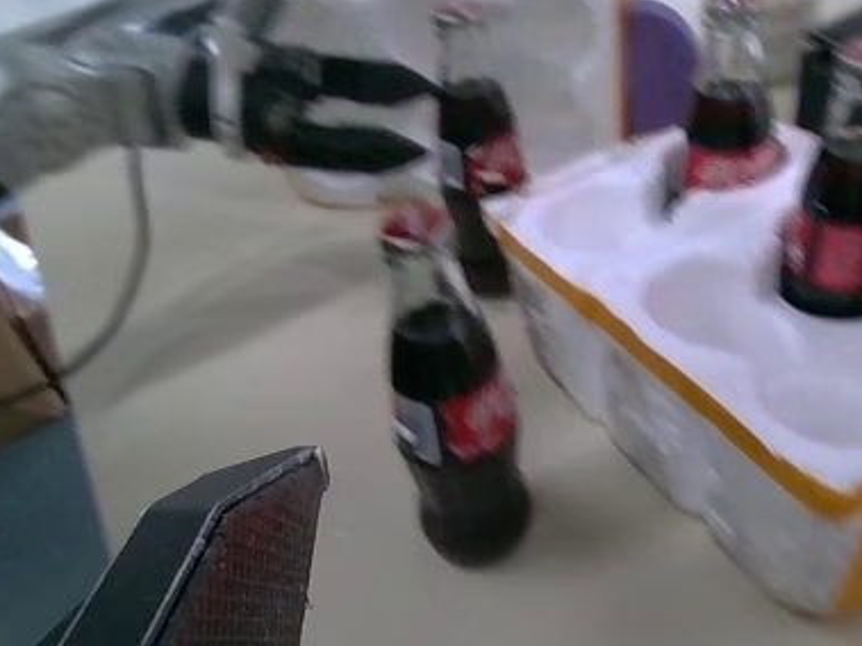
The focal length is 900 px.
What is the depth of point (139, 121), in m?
0.486
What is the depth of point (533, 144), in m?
0.595
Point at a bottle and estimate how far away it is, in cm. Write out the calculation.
Pixel: (849, 235)
Edge pixels: (843, 318), (859, 38)
Span in the image = √((859 - 843)² + (318 - 38)²) = 280 px
Physical span ≈ 11.2 cm
Depth = focal length · physical span / span in the image = 900 · 11.2 / 280 = 36.0 cm
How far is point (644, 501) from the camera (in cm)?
44.6
